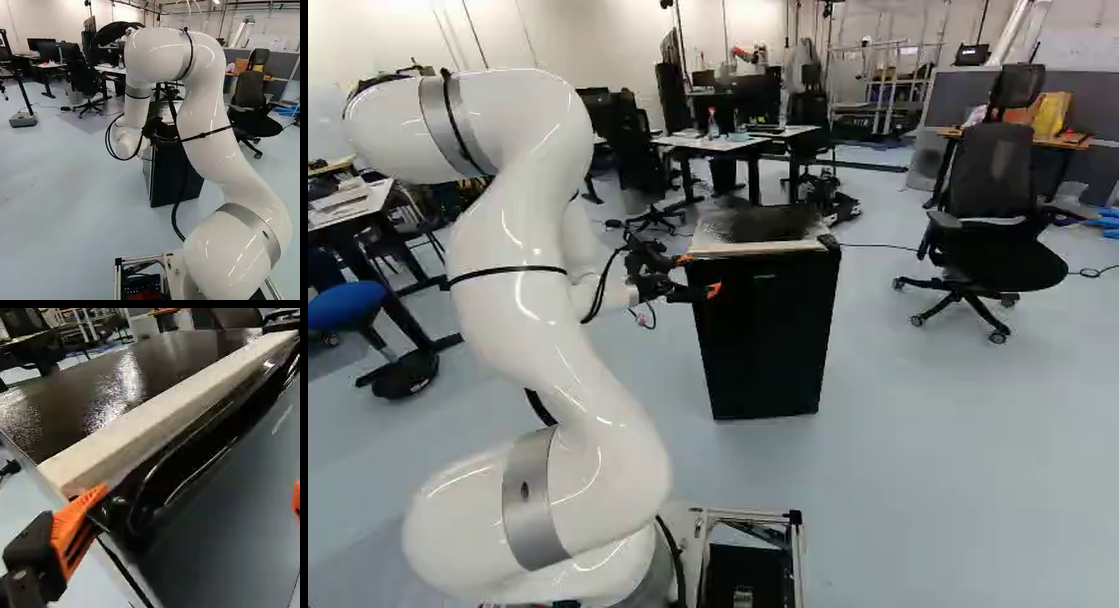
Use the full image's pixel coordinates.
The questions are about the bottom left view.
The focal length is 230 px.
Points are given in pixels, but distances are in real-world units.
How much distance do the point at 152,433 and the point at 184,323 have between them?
355.9 cm

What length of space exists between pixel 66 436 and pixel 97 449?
6.2 centimetres

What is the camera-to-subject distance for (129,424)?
0.23m

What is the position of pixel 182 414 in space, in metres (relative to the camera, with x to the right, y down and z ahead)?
(0.032, -0.043, 0.229)

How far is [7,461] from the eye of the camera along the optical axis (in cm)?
216.2

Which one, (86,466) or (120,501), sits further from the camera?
(86,466)

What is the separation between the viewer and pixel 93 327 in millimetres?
5304

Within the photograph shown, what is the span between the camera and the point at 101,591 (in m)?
0.98

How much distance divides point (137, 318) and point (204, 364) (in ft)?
11.03

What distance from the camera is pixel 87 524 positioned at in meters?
0.17

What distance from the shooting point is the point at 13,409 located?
1.219 ft

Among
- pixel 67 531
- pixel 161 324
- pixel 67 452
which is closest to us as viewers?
pixel 67 531

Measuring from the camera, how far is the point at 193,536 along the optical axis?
0.620 feet

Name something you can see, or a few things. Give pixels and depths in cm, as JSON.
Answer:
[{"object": "fridge door", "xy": [241, 507], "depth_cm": 24.0}, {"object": "pale strip", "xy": [163, 415], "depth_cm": 22.2}]

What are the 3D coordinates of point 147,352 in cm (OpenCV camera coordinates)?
(-0.5, -20.9, 46.2)

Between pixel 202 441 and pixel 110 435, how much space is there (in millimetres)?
84

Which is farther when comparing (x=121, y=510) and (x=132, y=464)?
(x=132, y=464)

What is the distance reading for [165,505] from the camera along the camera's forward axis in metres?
0.16
